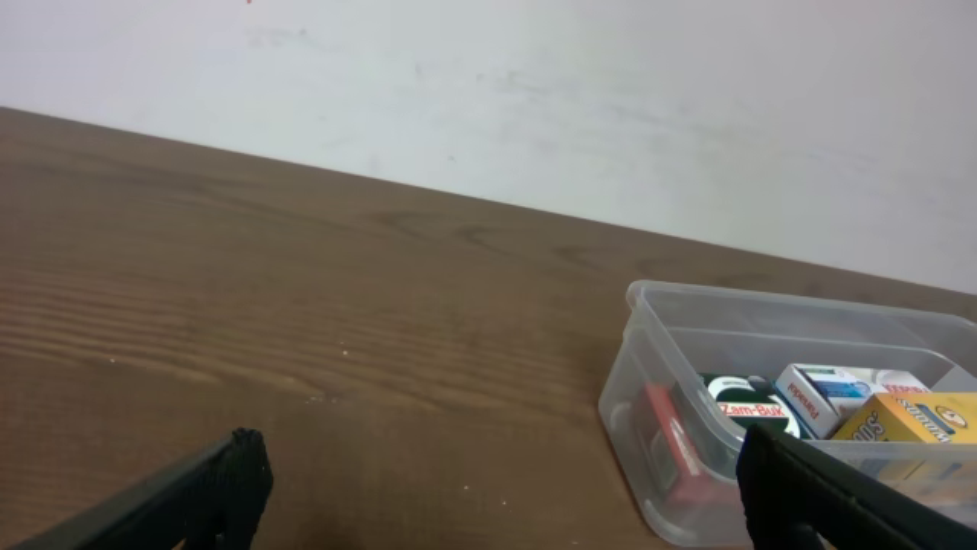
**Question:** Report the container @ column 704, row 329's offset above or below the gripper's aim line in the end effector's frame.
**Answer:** down by 113 mm

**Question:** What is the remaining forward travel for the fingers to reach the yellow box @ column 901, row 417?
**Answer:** 145 mm

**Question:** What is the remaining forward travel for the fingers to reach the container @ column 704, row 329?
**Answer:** 224 mm

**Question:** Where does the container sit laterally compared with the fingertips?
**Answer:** right by 149 mm

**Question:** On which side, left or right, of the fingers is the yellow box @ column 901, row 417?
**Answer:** right

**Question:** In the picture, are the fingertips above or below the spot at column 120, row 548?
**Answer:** above

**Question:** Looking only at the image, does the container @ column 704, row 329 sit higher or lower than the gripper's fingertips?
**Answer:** higher

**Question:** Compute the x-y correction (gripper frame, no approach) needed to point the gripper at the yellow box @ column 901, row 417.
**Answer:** right by 233 mm, then down by 123 mm

